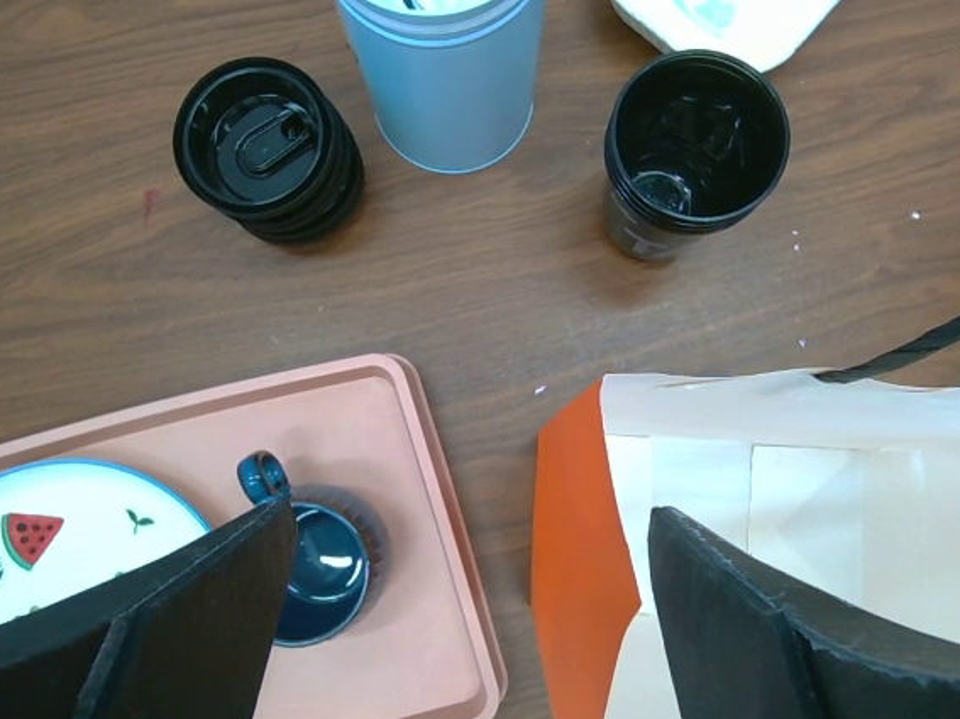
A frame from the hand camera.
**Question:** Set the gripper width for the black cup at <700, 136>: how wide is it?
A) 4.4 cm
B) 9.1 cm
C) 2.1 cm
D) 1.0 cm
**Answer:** B) 9.1 cm

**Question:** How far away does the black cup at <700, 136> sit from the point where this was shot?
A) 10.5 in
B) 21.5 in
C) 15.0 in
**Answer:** C) 15.0 in

